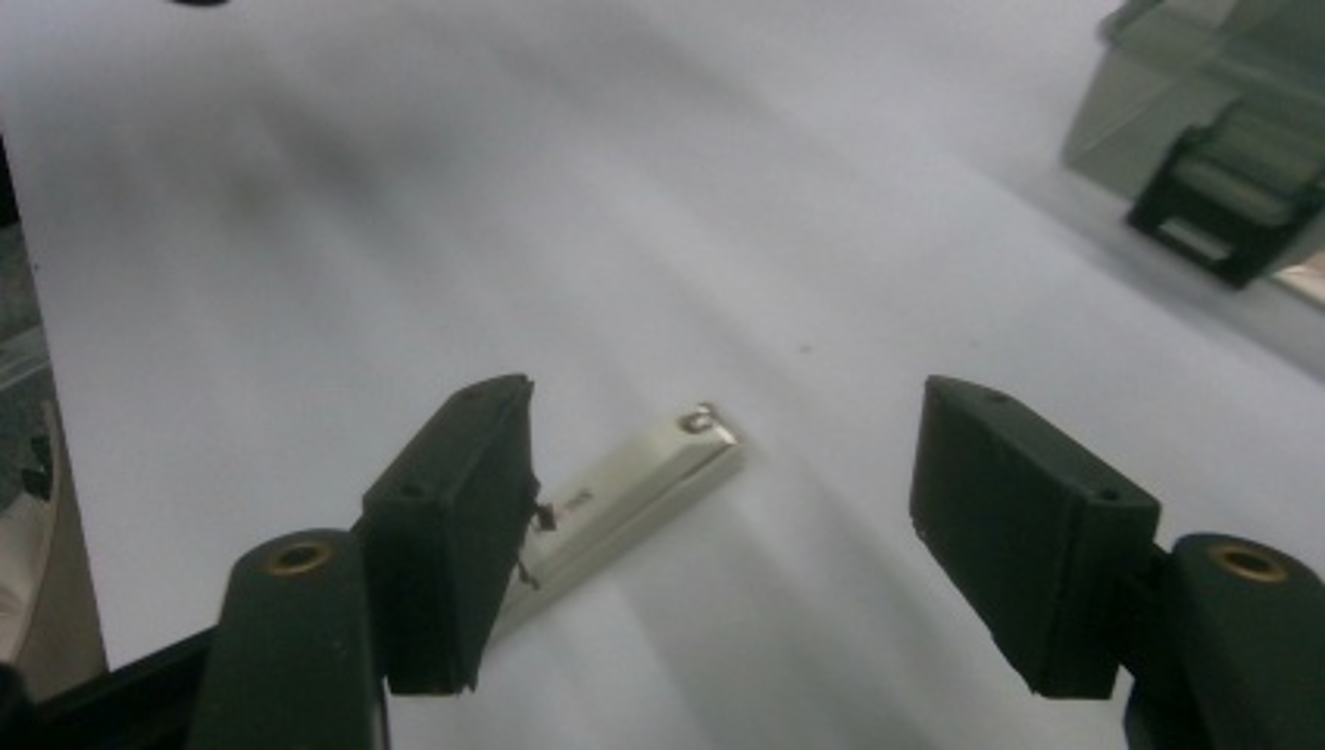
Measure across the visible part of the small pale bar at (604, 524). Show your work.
Physical size ≈ 1.7 cm
Opposite edges: (572, 479), (625, 553)
Apparent size = √((625 − 572)² + (553 − 479)²) = 91 px
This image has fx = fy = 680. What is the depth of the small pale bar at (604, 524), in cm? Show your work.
Depth = focal length × physical size ÷ apparent size = 680 × 1.7 ÷ 91 = 12.7 cm
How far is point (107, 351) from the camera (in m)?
0.162
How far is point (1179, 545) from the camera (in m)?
0.063
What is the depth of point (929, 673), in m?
0.109
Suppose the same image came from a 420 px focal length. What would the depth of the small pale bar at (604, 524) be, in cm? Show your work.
Depth = focal length × physical size ÷ apparent size = 420 × 1.7 ÷ 91 = 7.8 cm
